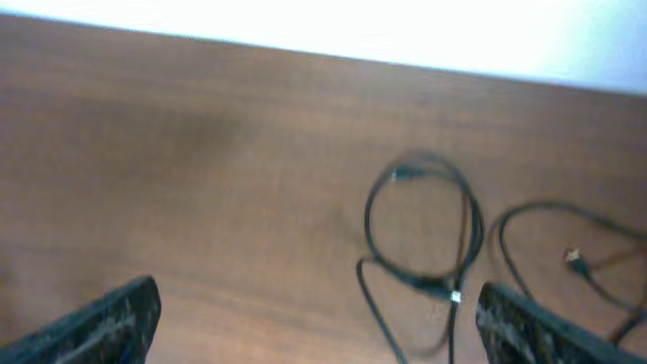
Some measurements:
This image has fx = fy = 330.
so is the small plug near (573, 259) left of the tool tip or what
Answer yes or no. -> no
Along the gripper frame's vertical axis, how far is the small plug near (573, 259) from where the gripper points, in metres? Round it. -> down: 0.18
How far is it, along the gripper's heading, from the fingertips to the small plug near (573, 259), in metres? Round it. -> 0.25
